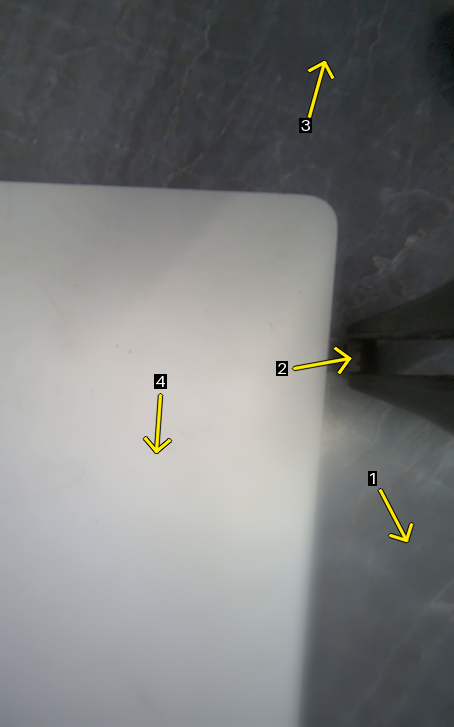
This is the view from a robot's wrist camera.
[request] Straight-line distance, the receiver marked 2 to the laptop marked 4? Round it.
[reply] 7 cm
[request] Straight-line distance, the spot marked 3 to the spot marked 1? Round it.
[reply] 18 cm
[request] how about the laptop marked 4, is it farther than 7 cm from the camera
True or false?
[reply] true
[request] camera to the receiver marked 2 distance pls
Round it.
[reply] 9 cm
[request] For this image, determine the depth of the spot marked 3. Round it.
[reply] 9 cm
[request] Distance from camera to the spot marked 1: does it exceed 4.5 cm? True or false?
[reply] true
